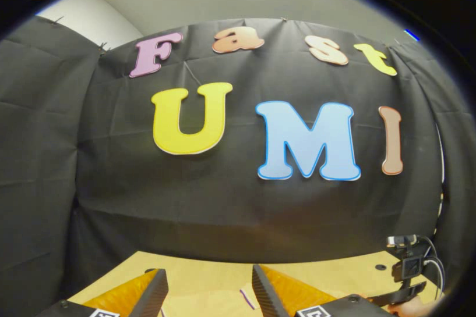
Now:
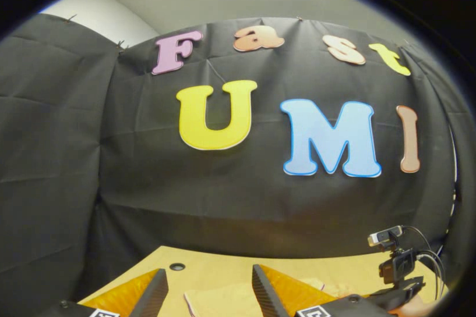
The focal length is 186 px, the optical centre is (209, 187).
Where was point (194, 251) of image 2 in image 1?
[170, 256]
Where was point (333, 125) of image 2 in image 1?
[310, 128]
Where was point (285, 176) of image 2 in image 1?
[260, 180]
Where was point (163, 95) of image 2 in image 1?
[139, 98]
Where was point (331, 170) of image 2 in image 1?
[307, 173]
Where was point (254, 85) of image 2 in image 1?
[229, 87]
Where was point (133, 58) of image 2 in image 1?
[113, 60]
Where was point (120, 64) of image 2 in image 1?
[100, 67]
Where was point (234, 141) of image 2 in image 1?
[207, 145]
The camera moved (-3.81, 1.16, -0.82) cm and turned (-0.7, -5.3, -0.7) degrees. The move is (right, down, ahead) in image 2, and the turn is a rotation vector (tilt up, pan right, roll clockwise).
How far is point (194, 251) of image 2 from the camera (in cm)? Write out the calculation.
Same point in image 1: (170, 256)
Lens distortion: too large to triangulate
Depth by eye ≈ 75.7 cm
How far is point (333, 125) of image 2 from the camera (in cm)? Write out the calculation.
Same point in image 1: (310, 128)
Lens distortion: too large to triangulate
Depth by eye ≈ 57.5 cm
